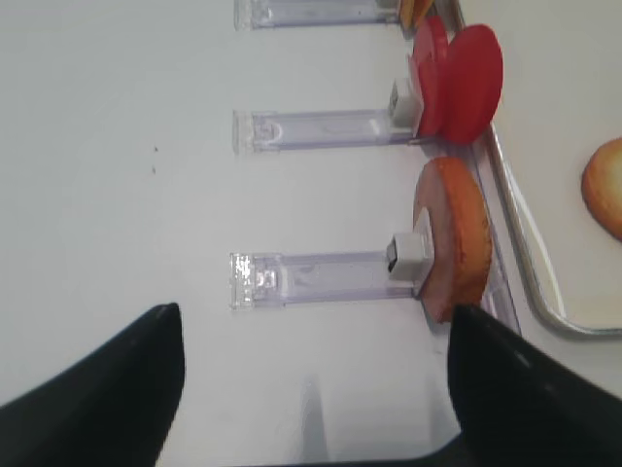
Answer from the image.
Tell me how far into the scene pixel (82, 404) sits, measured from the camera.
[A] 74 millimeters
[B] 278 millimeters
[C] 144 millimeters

[A]

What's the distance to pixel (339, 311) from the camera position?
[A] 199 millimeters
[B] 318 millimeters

[B]

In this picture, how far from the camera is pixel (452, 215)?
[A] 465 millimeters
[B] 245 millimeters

[B]

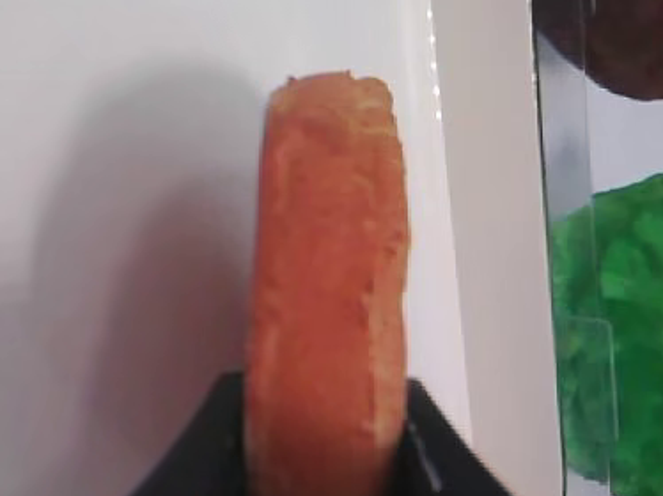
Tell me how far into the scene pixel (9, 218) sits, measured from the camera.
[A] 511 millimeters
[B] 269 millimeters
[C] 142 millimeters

[C]

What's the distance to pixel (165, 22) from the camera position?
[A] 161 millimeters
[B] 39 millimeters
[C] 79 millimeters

[A]

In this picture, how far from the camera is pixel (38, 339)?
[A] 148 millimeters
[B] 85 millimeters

[A]

